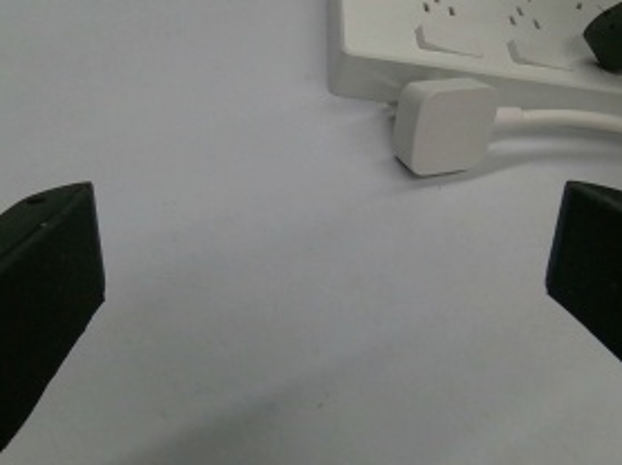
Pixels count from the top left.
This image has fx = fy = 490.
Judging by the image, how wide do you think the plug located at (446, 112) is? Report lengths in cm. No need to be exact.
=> 4 cm
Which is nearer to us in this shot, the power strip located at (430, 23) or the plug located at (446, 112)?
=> the plug
